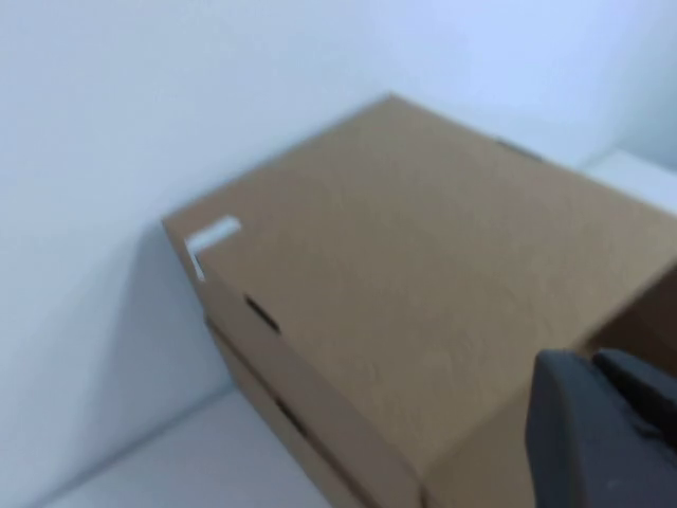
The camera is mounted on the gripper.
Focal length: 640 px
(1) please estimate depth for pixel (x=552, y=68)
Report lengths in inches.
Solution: 26.2
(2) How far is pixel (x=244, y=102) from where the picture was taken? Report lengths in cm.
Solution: 47.9
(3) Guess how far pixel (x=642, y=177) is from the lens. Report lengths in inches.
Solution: 31.8
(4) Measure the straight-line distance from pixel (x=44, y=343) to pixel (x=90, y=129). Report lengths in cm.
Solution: 17.8
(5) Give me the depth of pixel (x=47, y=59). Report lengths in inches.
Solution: 15.2
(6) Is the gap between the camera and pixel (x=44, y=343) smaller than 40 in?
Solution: yes
